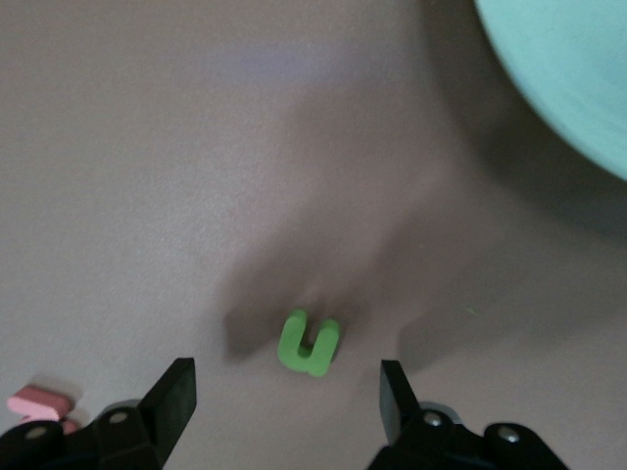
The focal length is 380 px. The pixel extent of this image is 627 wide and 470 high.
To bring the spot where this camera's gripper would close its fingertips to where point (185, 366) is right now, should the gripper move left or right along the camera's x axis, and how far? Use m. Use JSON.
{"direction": "left", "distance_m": 0.039}

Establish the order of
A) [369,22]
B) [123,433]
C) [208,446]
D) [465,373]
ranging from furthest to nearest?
[208,446] → [465,373] → [369,22] → [123,433]

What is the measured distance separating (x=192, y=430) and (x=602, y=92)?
21.8 centimetres

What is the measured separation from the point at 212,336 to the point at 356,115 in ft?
0.372

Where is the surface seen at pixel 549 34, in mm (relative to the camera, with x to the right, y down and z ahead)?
(74, -64, 119)

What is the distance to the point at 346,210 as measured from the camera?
5.96 inches

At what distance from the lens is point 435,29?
133 millimetres

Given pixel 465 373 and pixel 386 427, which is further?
pixel 465 373

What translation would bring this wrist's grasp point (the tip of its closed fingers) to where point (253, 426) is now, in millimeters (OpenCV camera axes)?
(-19, 31, 16)

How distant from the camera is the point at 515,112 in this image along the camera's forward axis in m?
0.136

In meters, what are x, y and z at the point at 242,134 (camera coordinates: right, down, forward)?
(-0.029, -0.040, 0.149)

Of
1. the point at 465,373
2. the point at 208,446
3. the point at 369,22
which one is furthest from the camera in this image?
the point at 208,446

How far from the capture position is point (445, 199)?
14.6 cm

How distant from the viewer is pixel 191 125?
0.492 feet

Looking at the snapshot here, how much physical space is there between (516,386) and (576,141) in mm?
106

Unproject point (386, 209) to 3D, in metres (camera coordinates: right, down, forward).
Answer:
(0.028, -0.011, 0.150)

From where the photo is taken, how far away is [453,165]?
14.3 centimetres

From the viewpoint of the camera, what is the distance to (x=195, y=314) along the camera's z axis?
0.169 metres

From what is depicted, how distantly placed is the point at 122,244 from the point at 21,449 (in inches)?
3.40

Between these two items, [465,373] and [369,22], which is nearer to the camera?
[369,22]

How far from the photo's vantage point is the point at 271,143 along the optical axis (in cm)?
14.8

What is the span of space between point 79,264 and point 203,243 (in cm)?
6.0

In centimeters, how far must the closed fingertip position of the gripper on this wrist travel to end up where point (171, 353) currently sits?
5.7

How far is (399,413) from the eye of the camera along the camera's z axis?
117mm

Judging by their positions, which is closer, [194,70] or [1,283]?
[194,70]

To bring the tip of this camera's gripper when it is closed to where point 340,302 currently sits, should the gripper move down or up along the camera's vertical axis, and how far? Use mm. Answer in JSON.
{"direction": "up", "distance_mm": 32}

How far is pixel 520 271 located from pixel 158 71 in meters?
0.163
